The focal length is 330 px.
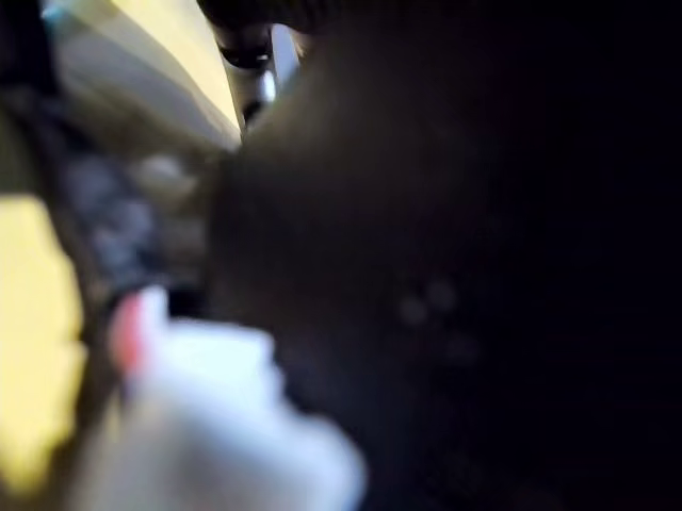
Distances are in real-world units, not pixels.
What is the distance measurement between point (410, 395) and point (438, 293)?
0.071ft

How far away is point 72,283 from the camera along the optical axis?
0.363 feet

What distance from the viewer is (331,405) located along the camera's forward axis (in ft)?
0.252

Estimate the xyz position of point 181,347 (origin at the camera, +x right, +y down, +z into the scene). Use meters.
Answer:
(-0.029, 0.013, 0.058)

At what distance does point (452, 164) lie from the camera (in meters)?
0.069

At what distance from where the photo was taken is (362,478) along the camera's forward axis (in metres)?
0.068

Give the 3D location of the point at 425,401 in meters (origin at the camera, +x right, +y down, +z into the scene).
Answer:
(0.015, 0.025, 0.066)

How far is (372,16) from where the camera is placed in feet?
0.215

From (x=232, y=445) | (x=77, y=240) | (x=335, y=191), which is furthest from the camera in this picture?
(x=77, y=240)

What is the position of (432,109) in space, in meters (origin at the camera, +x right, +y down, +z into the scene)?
(0.018, -0.036, 0.072)

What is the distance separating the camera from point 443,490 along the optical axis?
62mm

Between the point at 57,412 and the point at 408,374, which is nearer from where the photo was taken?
the point at 408,374

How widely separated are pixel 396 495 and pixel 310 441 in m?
0.024

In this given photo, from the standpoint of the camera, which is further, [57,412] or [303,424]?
[57,412]

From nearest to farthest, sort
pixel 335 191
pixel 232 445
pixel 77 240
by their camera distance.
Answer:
pixel 232 445 → pixel 335 191 → pixel 77 240

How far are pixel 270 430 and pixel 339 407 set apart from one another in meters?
0.020

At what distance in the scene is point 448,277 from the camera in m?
0.067

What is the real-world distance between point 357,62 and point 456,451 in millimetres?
78

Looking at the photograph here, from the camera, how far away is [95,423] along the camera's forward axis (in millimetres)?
91

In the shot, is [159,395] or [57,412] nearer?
[159,395]

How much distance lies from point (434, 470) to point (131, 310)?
0.077 m

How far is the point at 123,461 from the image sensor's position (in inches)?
2.41
